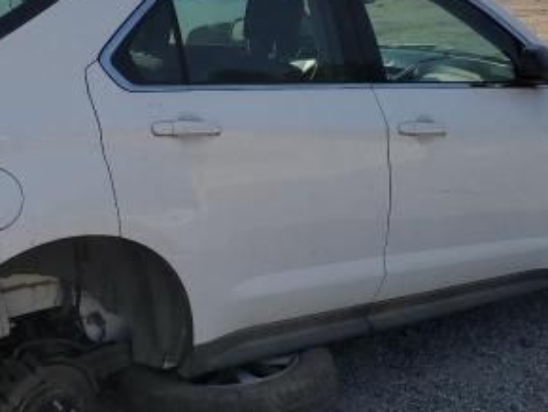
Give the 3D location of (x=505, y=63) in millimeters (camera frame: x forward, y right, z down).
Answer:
(4250, 933, -581)

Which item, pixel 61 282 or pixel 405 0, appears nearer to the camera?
pixel 61 282

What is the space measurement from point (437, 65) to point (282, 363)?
53.4 inches

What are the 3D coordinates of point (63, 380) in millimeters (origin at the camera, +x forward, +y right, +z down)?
(3177, -662, 550)

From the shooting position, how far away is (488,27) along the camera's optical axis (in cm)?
423

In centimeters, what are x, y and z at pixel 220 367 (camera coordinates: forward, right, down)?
(348, -18, 55)

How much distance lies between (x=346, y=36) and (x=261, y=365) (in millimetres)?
1232

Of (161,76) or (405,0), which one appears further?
(405,0)

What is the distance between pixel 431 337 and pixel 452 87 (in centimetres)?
124

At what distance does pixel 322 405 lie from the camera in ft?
11.7

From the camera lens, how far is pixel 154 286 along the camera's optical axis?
131 inches

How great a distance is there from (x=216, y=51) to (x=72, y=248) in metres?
0.81

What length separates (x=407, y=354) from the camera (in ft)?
14.8

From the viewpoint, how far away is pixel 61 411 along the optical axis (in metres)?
3.18

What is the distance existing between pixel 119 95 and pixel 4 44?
0.38 m

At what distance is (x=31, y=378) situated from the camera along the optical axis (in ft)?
10.3

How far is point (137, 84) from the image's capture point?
3.12 metres

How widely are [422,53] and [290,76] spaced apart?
0.85 m

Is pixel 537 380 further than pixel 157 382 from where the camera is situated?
Yes

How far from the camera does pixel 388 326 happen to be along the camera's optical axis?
3958 mm

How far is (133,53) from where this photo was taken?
3.14 meters
